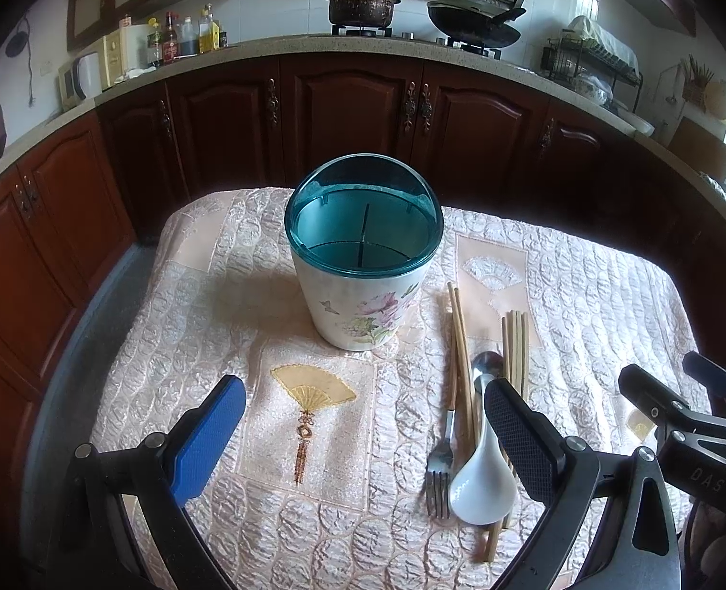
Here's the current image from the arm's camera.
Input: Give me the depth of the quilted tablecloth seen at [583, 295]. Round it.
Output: ~0.33 m.
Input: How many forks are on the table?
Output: There is one fork.
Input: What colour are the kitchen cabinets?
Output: dark reddish brown
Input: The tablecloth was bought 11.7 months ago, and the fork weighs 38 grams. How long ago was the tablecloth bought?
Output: 11.7 months ago
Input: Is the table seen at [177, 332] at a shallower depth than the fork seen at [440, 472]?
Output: No.
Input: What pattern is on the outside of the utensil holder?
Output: floral
